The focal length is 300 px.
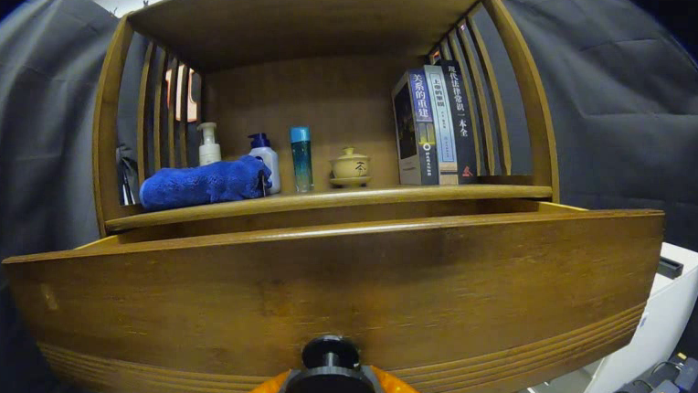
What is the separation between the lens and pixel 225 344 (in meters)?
0.129

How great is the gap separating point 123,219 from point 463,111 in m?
0.561

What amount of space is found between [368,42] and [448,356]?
27.71 inches

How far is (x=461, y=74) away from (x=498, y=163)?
0.705 feet

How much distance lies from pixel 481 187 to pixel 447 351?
0.225m

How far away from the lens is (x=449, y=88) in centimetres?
50.0

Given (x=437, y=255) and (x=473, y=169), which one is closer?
(x=437, y=255)

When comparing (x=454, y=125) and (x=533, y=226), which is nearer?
(x=533, y=226)

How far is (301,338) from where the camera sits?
0.131m

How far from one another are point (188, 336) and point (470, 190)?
29.7cm

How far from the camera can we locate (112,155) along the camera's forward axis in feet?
0.993

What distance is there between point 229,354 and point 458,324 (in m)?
0.125

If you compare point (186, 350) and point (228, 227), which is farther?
point (228, 227)

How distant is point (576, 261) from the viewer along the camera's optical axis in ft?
0.459

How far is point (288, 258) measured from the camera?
0.129 meters

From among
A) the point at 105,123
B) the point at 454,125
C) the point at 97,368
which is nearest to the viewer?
the point at 97,368

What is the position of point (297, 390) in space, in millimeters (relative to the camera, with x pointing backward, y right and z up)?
(-92, -20, -86)

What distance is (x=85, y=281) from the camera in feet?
0.403

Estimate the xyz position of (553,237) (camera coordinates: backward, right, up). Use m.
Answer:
(-0.138, 0.114, -0.019)

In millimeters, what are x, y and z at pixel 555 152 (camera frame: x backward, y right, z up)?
(-310, 258, 80)

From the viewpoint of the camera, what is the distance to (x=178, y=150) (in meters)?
0.518

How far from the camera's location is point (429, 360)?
0.447 feet

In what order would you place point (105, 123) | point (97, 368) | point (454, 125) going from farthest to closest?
1. point (454, 125)
2. point (105, 123)
3. point (97, 368)
